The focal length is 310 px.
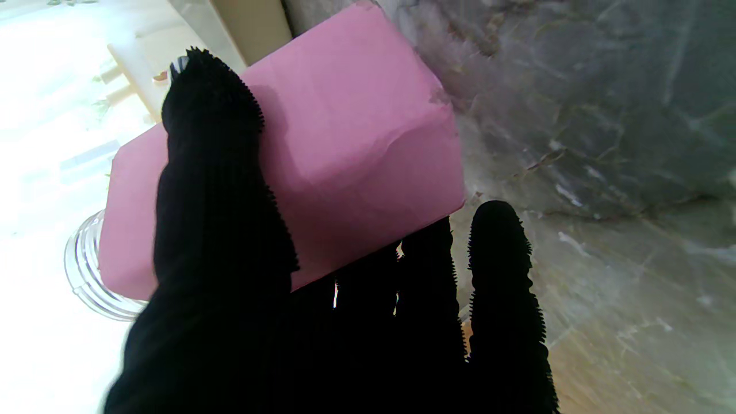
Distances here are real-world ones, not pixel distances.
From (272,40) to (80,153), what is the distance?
513mm

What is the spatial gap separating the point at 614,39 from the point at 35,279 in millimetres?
579

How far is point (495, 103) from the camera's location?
0.101 m

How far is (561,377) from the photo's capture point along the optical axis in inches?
8.92

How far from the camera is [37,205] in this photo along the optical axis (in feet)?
1.493

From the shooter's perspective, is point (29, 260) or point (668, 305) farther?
point (29, 260)

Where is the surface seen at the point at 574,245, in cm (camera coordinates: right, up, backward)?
(7.9, -1.3, -11.5)

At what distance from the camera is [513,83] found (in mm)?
89

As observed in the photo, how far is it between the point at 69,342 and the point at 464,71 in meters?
0.484

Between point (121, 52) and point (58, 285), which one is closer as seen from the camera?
point (58, 285)

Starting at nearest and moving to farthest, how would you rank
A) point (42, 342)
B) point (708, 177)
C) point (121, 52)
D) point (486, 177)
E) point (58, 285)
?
point (708, 177) → point (486, 177) → point (42, 342) → point (58, 285) → point (121, 52)

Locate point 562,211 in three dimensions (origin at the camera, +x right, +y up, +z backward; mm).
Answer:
(70, 0, -108)

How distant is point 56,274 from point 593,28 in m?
0.559

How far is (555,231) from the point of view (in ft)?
0.390

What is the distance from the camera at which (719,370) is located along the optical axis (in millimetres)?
95

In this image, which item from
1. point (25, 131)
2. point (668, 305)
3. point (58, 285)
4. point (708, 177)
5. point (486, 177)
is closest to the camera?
point (708, 177)

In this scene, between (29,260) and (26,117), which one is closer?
(29,260)

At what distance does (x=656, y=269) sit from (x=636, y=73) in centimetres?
6.2

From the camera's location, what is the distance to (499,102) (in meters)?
0.098

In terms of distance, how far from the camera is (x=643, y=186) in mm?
77

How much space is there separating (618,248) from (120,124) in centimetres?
68.5

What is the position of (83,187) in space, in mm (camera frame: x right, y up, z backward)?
(-420, 37, -472)

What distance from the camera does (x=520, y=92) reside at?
3.53 inches
